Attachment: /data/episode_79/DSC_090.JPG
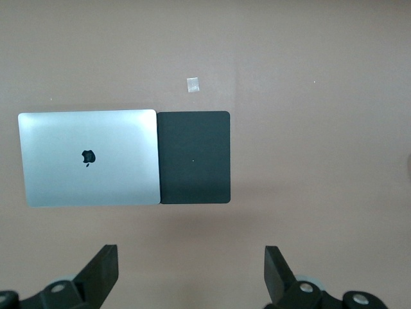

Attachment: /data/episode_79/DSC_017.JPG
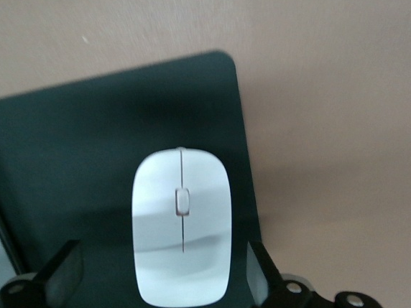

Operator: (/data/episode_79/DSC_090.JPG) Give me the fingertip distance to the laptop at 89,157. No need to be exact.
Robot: roughly 44 centimetres
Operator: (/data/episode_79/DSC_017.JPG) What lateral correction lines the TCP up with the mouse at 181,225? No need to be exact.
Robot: 1 centimetre to the right, approximately.
